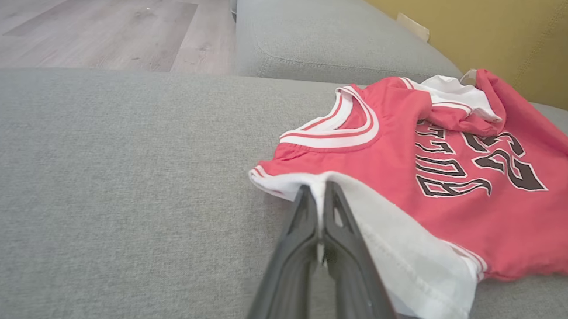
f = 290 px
Q1. What's the distance between pixel (236,94) and the yellow backrest @ (501,7)? In cm, please.
A1. 72.3 centimeters

Q2. please estimate depth for the yellow backrest @ (501,7)
In cm, please.
A2. 63.8 centimeters

Q3. Compare the depth of pixel (82,128) and pixel (236,94); which is closer to the camera?
A3. Pixel (82,128)

Q4. Tell me if pixel (120,312) is beyond 30 centimeters from the camera. Yes or no?
A4. No

